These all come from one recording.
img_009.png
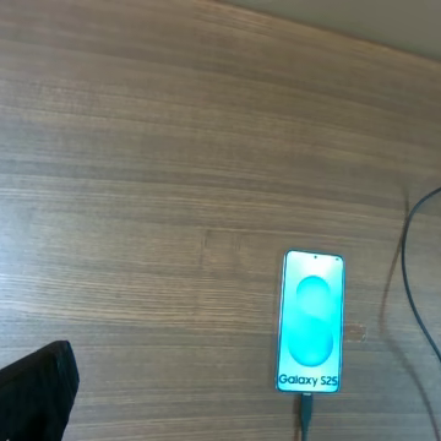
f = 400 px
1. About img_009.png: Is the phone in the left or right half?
right
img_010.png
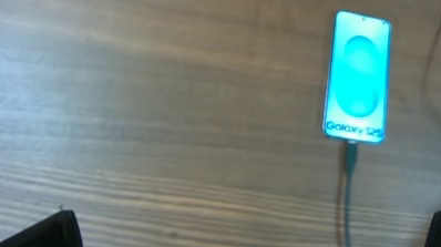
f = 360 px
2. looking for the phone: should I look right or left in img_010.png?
right
